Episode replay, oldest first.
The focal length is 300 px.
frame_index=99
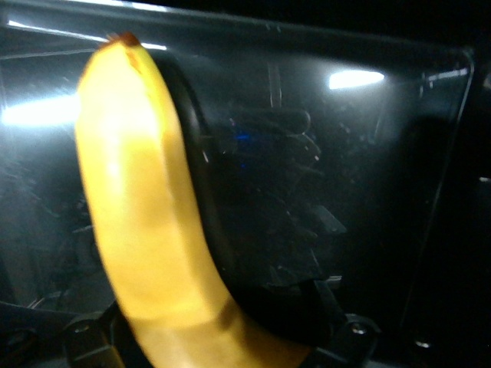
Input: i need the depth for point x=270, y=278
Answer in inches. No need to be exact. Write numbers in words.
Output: Six inches
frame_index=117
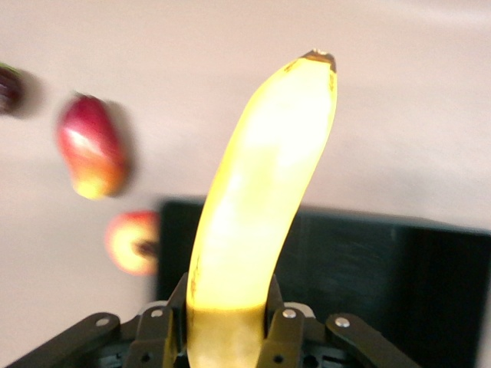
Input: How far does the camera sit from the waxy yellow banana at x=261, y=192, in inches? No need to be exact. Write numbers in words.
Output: Four inches
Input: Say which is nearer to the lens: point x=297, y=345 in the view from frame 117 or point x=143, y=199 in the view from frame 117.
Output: Point x=297, y=345 in the view from frame 117
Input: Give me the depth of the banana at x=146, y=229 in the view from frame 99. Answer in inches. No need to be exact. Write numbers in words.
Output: Four inches
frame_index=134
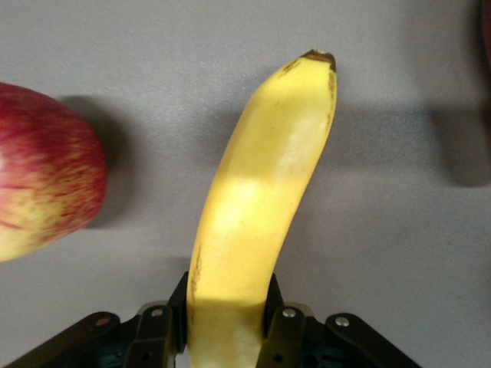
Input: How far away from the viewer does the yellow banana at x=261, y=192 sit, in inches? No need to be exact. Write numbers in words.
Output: Five inches
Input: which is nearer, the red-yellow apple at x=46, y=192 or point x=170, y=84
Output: The red-yellow apple at x=46, y=192
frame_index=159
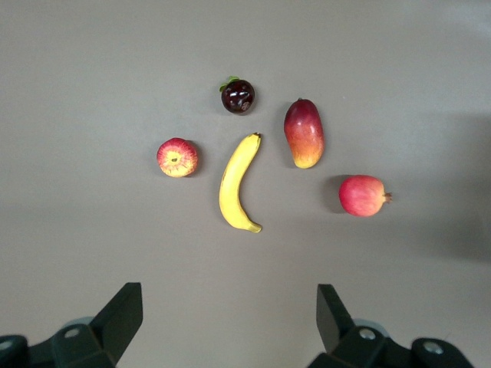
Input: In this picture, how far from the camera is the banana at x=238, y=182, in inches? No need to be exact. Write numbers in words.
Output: Twenty-two inches
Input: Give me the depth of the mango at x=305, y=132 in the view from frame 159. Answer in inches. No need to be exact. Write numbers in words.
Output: Twenty inches
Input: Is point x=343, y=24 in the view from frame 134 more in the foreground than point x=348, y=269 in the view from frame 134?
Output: Yes
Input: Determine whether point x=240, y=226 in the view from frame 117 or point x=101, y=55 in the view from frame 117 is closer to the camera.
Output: Point x=240, y=226 in the view from frame 117
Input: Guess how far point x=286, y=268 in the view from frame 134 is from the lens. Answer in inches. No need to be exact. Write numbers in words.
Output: Seven inches
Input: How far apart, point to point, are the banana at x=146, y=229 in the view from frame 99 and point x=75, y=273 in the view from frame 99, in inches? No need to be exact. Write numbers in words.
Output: Three inches
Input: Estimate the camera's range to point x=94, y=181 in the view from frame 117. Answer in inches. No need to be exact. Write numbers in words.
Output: Thirteen inches
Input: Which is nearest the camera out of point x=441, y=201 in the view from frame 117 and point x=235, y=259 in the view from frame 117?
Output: Point x=235, y=259 in the view from frame 117
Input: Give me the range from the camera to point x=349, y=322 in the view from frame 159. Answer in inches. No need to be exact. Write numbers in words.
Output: Five inches
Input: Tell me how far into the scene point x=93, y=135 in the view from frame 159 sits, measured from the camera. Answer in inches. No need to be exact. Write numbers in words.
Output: Twenty-four inches
